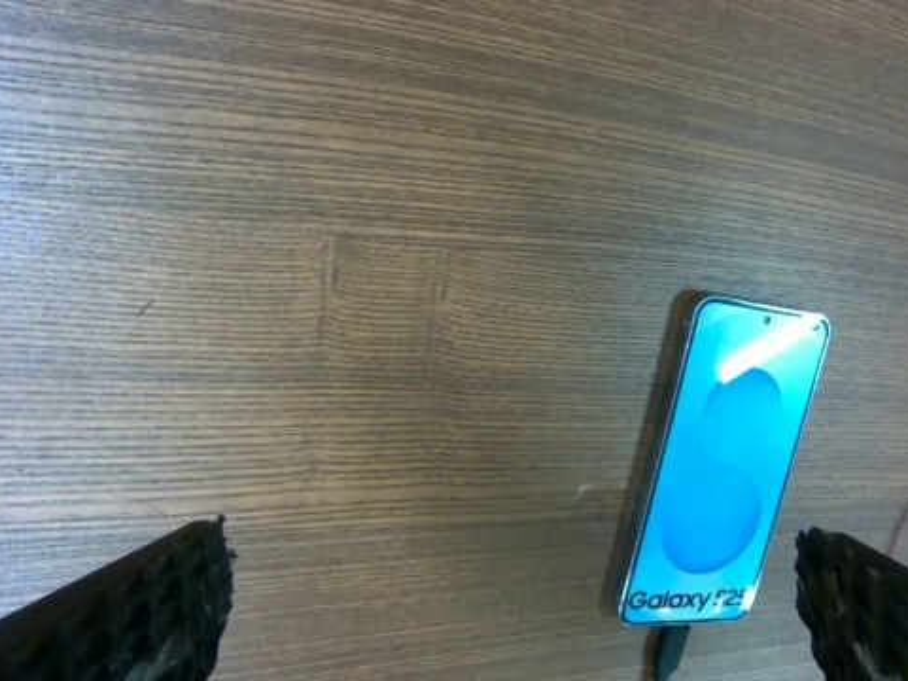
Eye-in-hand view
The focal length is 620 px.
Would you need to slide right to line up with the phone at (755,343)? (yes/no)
yes

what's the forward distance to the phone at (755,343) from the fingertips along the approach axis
6.1 in

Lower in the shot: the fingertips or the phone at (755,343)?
the fingertips

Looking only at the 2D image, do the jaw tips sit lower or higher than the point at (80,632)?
higher

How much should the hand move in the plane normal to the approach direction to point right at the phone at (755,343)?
3.7 in right, 1.5 in down

